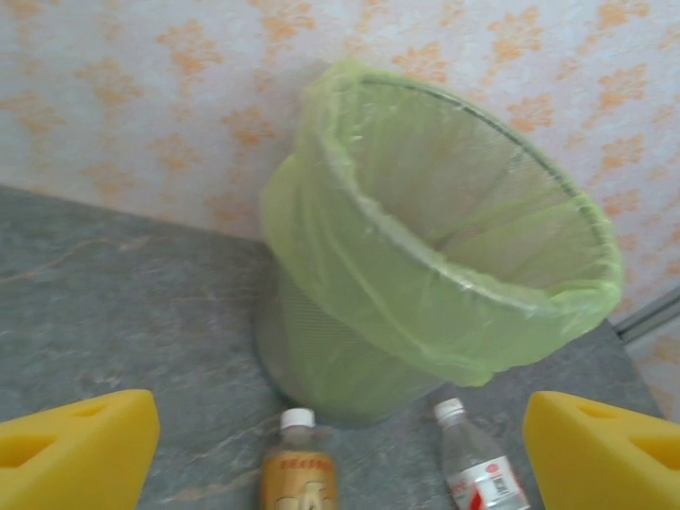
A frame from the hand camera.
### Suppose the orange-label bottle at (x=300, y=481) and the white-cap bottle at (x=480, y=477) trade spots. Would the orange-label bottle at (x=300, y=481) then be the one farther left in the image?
no

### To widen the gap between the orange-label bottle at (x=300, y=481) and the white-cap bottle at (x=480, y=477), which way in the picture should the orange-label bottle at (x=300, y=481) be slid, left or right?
left

